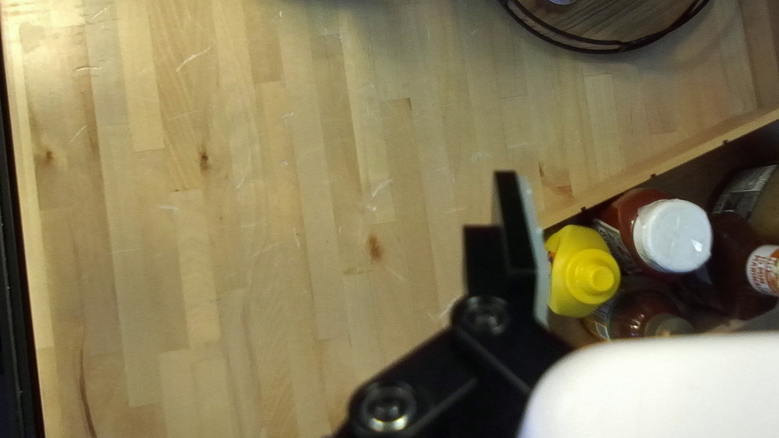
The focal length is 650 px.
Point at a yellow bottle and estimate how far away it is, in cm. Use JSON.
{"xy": [584, 273], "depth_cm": 45.8}
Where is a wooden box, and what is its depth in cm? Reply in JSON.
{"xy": [760, 137], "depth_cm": 55.9}
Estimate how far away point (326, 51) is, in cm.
60.2
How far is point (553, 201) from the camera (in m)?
0.612
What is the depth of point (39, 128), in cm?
57.6
